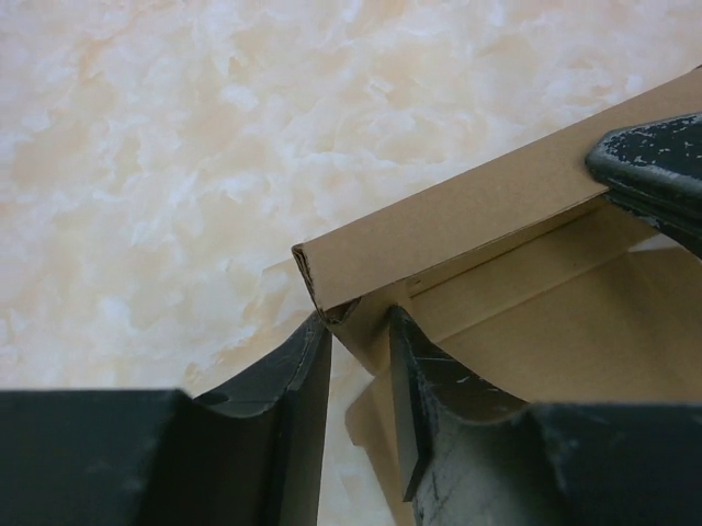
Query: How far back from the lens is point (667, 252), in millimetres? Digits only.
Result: 185
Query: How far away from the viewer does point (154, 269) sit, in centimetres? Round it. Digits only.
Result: 22
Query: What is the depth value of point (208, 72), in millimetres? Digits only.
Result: 254
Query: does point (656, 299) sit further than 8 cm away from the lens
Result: Yes.
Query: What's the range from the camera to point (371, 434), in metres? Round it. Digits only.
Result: 0.18
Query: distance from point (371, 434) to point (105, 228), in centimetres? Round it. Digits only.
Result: 17
